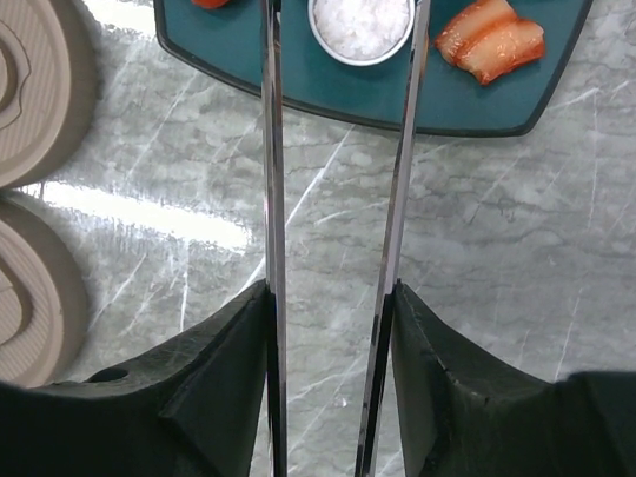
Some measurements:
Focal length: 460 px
<question>Measure the straight-line distance from the rice round located at (362,8) to the spot at (405,279). Report lengths in m. Use a full sentence.</question>
<answer>Measured point to point, the rice round located at (362,8) and the spot at (405,279) are 0.130 m apart.</answer>
<question>Report the depth difference of the spot at (405,279) with respect to the rice round located at (362,8). Report lengths in m. Use a full sentence.</question>
<answer>Taking the rice round located at (362,8) as the reference, the spot at (405,279) is farther away by 0.060 m.</answer>
<question>Let me know the depth of the spot at (131,106). Report lengths in m. Use a full sentence.</question>
<answer>The distance between the camera and the spot at (131,106) comes out to 0.227 m.</answer>
<question>Are the camera and the spot at (91,18) less than 0.099 m apart?</question>
<answer>No</answer>
